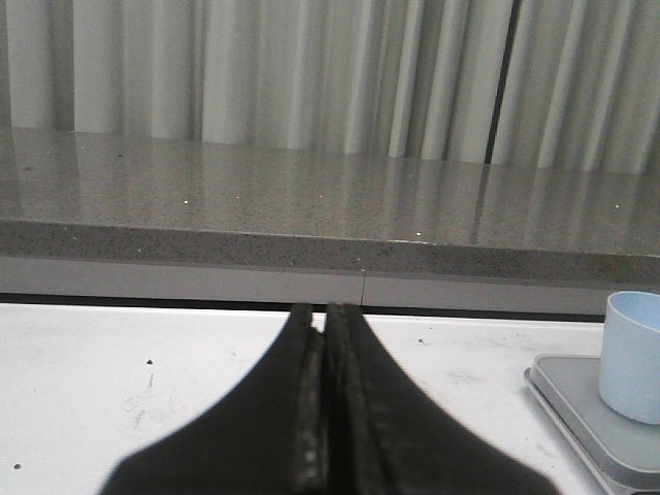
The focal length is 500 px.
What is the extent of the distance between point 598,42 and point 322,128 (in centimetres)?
67.1

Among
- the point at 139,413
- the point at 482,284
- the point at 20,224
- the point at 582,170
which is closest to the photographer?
the point at 139,413

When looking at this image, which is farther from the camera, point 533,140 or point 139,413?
point 533,140

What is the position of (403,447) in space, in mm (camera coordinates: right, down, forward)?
(9, 27, 63)

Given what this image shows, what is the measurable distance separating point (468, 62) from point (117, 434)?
3.503 ft

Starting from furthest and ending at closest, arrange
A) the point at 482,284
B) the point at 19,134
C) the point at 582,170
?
the point at 582,170, the point at 19,134, the point at 482,284

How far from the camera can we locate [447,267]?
60.2 cm

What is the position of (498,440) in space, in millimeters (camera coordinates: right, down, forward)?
(137, 176, 416)

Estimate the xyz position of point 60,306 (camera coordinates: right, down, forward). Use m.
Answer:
(-0.300, 0.091, 0.566)

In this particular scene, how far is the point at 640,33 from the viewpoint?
119.0cm

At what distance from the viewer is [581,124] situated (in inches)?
49.07

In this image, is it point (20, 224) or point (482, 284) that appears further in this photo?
point (482, 284)

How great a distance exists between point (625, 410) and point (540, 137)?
95.9 centimetres

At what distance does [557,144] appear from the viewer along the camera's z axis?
1251mm

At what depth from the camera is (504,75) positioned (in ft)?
3.91

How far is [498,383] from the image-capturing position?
497mm

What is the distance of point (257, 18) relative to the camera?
3.654 feet

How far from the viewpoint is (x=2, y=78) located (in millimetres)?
1070

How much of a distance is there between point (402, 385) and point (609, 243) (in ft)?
2.19

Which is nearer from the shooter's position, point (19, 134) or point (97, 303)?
point (97, 303)

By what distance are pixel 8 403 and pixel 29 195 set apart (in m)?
0.31

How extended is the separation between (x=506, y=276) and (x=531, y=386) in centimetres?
17.6

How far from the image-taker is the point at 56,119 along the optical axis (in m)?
1.12
